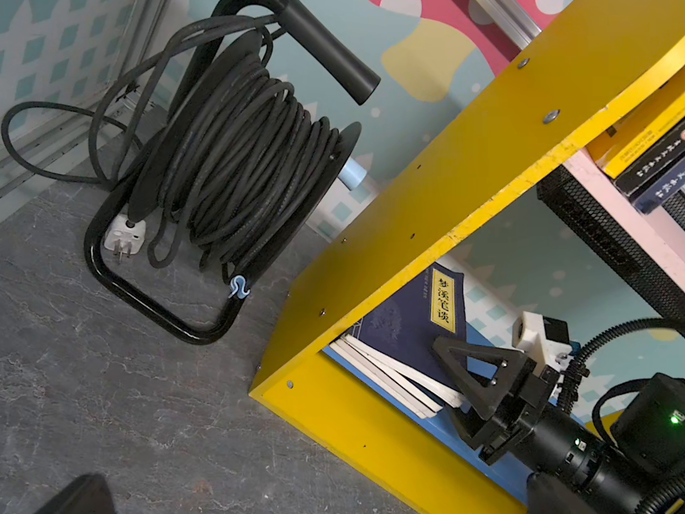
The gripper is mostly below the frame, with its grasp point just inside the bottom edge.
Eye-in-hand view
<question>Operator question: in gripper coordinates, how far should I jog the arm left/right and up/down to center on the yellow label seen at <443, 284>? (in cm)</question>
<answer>Right 15.5 cm, down 16.0 cm.</answer>
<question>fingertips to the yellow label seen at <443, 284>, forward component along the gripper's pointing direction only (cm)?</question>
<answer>~37.2 cm.</answer>
